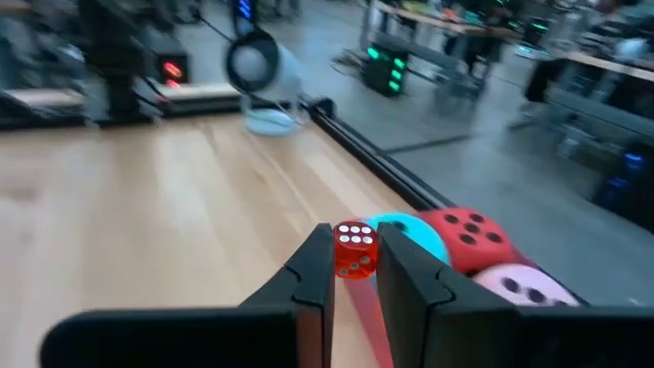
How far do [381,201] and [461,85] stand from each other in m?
3.107

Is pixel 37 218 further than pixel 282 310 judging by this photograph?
Yes

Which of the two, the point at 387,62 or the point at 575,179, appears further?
the point at 387,62

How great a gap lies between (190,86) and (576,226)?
217.3 cm

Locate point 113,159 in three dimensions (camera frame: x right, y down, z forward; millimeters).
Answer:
(-332, -36, 519)

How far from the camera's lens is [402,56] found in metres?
3.253

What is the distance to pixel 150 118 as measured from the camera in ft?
2.078

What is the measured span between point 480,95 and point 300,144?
3.775 m

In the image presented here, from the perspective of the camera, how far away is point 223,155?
1.875 feet

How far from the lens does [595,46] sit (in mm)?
2149

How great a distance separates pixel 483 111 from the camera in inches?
134.98

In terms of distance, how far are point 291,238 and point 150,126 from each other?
395 millimetres

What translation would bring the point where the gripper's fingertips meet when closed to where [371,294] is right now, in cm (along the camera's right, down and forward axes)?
(3.4, 9.0, 21.2)

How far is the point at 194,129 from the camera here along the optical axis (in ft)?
2.104

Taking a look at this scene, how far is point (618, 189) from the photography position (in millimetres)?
2043

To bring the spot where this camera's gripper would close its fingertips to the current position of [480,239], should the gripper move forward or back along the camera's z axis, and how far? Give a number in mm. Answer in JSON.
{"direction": "forward", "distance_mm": 230}

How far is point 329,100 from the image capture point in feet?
2.479

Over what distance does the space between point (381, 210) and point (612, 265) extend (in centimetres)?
186.1

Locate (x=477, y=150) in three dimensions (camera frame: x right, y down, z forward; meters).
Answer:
(1.208, -0.254, 2.640)

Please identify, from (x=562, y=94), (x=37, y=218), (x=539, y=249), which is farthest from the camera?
(x=562, y=94)

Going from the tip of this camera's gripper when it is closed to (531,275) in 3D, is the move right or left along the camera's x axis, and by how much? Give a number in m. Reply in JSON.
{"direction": "right", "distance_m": 0.177}

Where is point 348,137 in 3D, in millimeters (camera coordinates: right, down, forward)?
(46, -90, 664)

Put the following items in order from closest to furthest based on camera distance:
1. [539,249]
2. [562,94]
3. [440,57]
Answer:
[539,249]
[562,94]
[440,57]

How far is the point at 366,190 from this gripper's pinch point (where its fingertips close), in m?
0.431

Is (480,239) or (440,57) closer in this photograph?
(480,239)

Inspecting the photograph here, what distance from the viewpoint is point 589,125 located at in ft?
7.937

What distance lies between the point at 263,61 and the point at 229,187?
0.772ft
